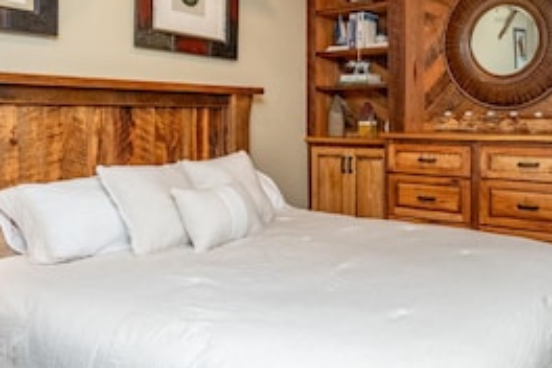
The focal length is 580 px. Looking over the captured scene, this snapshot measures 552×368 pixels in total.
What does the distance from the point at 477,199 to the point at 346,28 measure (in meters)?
1.61

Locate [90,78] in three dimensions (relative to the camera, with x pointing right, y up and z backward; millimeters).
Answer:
(-816, 495, -2816)

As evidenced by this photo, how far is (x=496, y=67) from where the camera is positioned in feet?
11.2

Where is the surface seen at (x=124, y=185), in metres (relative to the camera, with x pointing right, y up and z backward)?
(-0.56, 0.01, -2.40)

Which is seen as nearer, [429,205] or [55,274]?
[55,274]

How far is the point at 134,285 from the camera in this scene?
6.11 ft

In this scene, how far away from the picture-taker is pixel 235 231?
8.03 ft

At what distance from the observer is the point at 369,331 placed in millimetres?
1385

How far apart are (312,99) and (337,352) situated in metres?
3.00

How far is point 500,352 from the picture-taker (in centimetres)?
130

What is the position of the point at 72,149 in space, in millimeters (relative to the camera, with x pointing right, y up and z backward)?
(-872, 168, -2784)

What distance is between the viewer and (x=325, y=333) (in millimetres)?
1393

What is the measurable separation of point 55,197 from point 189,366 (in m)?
1.14

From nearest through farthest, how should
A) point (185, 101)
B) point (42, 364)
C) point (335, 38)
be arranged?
1. point (42, 364)
2. point (185, 101)
3. point (335, 38)

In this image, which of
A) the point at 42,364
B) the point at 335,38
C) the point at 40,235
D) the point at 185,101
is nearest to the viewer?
the point at 42,364

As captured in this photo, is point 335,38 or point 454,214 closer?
point 454,214

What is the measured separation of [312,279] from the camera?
1853 millimetres

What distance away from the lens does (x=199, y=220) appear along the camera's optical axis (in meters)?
2.37

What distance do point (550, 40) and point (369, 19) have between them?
1258mm

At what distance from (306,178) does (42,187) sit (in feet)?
6.79

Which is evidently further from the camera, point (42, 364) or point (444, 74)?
point (444, 74)

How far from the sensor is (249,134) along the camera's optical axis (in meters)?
3.63

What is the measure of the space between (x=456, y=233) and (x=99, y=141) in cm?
168
